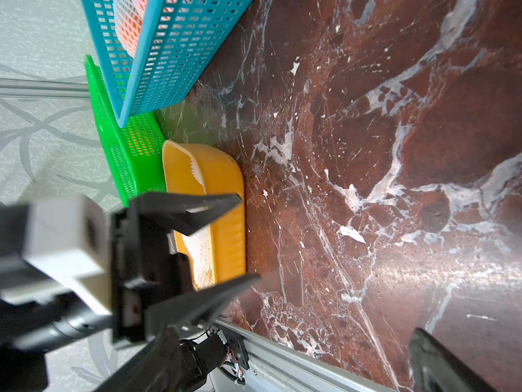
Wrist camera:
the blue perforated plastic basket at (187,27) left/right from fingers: Left by 4.2 inches.
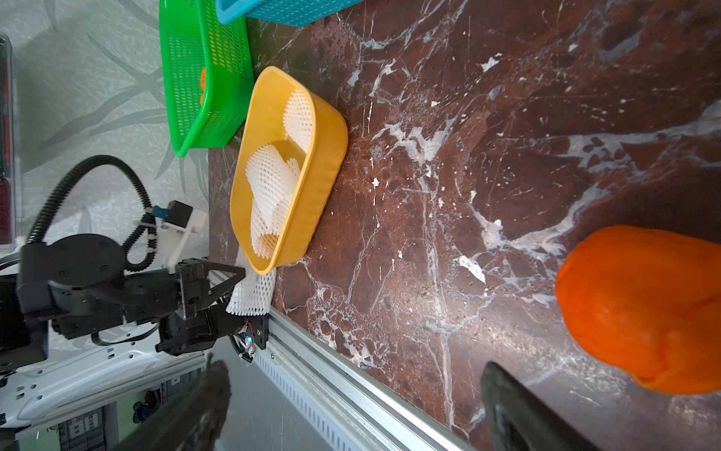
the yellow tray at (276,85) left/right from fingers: Left by 4.0 inches.
